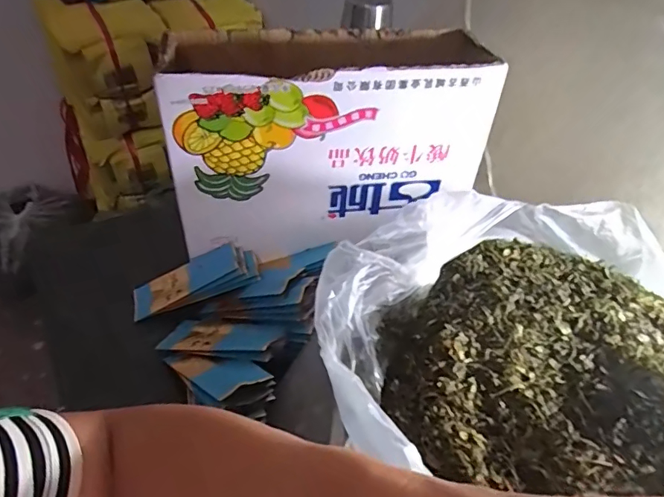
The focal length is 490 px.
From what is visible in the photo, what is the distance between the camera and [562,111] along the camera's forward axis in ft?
2.025

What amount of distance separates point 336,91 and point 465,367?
28.9 centimetres

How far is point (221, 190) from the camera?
53.6cm

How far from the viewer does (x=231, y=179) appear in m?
0.529

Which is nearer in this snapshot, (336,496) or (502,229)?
(336,496)

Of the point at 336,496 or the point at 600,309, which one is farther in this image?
the point at 600,309

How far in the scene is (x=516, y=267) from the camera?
1.434 ft

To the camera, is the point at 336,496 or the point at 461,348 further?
the point at 461,348

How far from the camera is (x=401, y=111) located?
0.507 metres

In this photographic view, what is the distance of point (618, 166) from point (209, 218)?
1.567ft

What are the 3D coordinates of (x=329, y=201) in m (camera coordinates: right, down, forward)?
(-0.003, -0.055, 0.574)

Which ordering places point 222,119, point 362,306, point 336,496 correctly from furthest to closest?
point 222,119 > point 362,306 > point 336,496

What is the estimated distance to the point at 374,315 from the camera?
38.2cm

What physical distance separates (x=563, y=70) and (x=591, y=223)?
247mm

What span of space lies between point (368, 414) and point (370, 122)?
0.320 metres

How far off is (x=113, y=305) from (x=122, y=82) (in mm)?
715

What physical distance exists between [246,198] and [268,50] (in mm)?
174

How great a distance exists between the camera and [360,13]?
0.580 meters

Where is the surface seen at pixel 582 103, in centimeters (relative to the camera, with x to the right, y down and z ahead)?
(30.6, -17.8, 59.5)

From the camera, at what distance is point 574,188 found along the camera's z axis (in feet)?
1.994

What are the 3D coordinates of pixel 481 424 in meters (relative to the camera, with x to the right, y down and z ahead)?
(0.102, 0.121, 0.334)

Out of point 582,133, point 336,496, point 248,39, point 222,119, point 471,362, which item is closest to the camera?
point 336,496

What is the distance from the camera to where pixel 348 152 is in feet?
1.743
